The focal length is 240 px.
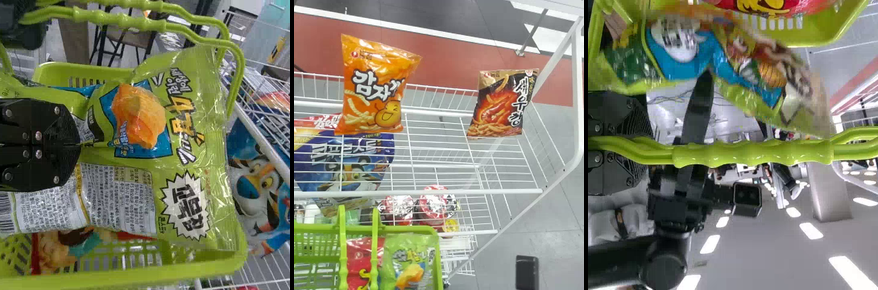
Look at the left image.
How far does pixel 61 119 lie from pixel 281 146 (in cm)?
41.5

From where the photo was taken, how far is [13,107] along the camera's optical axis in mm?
113

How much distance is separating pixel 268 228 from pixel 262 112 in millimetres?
224

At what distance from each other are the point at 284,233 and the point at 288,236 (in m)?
0.012

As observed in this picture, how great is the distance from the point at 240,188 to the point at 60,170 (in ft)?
1.329

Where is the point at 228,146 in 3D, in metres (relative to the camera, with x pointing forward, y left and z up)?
(0.536, -0.191, -0.003)

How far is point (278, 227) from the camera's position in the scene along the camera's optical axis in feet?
1.321

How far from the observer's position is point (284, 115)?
1.497 feet

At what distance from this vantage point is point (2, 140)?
0.348 ft

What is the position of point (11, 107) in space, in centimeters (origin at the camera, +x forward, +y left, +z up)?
(11.2, 6.1, 1.7)

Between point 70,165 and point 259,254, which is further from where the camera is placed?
point 259,254

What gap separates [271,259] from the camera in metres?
0.490

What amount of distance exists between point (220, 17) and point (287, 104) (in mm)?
229

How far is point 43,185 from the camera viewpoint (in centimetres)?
13.6

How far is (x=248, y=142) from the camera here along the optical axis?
48.0cm

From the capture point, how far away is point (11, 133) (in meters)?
0.111

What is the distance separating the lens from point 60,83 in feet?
1.251

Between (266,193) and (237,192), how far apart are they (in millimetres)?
57

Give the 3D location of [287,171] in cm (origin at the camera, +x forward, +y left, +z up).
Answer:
(25.2, -15.6, -2.9)
